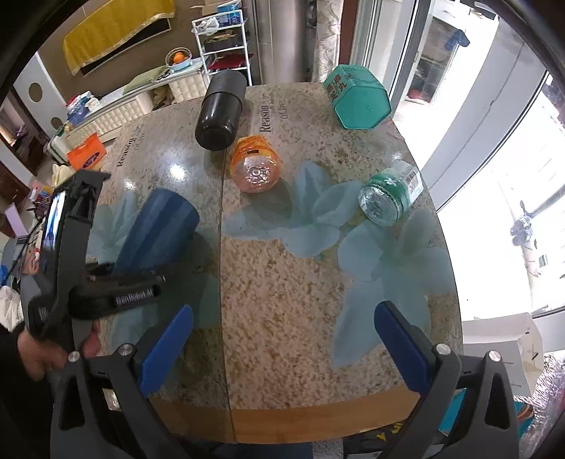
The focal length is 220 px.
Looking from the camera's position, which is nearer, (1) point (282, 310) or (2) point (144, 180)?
(1) point (282, 310)

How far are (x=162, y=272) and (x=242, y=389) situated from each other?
0.531 feet

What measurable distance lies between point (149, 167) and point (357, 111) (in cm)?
38.6

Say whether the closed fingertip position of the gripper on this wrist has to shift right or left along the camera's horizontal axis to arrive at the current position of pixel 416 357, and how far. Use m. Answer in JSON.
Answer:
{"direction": "right", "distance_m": 0.052}

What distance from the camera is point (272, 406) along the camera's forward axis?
20.0 cm

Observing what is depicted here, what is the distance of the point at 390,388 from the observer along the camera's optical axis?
0.20 metres

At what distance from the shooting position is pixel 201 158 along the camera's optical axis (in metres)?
0.33

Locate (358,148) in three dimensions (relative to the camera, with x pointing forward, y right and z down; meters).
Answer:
(0.328, 0.124, -0.156)

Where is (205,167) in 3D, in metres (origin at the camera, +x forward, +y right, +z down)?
(0.321, -0.129, -0.119)

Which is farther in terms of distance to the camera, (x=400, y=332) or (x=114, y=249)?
(x=114, y=249)

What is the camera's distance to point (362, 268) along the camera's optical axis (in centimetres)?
25.7

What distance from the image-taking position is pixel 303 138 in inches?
13.24

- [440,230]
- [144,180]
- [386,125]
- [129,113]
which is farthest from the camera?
[129,113]

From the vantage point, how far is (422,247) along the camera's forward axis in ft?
0.86

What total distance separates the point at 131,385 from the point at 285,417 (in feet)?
0.73

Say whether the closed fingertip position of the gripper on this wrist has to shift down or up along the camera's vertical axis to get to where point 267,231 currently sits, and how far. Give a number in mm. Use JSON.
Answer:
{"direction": "up", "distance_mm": 48}

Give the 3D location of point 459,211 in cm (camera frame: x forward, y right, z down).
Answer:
(62.4, 66.6, -11.1)

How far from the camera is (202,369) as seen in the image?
0.22 m

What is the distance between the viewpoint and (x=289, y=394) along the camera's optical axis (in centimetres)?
20.5

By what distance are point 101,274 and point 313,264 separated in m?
0.26

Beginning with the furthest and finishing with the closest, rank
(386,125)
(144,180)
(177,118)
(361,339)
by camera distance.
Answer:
(177,118), (386,125), (144,180), (361,339)

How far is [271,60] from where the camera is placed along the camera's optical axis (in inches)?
44.64

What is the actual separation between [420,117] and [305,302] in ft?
6.81

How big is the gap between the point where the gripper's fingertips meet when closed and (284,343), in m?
0.13

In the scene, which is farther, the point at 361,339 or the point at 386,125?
the point at 386,125

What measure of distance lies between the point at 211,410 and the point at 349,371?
177 millimetres

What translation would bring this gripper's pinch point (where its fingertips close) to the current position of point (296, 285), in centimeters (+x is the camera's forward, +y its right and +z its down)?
(12.3, 1.2, 1.6)
